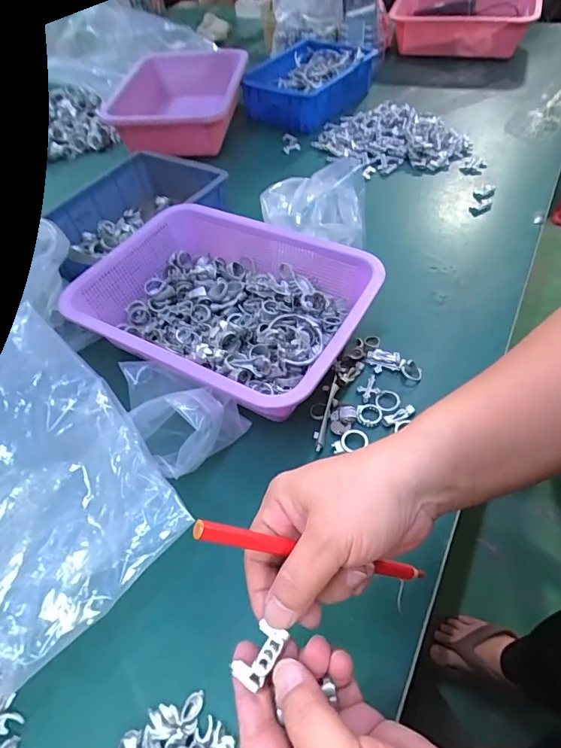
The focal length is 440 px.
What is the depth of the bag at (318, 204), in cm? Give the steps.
Endpoints: (259, 202), (364, 202)
True span ≈ 13.6 cm
Span in pixels = 364 − 259 = 105 px
Distance = focal length × true span / span in pixels = 440 × 13.6 / 105 = 57.0 cm
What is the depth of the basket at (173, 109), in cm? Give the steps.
Endpoints: (103, 103), (237, 103)
True span ≈ 24.8 cm
Span in pixels = 237 − 103 = 134 px
Distance = focal length × true span / span in pixels = 440 × 24.8 / 134 = 81.4 cm
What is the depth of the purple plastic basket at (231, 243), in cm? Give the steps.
Endpoints: (114, 248), (339, 355)
True span ≈ 27.7 cm
Span in pixels = √((339 − 114)² + (355 − 248)²) = 249 px
Distance = focal length × true span / span in pixels = 440 × 27.7 / 249 = 48.9 cm
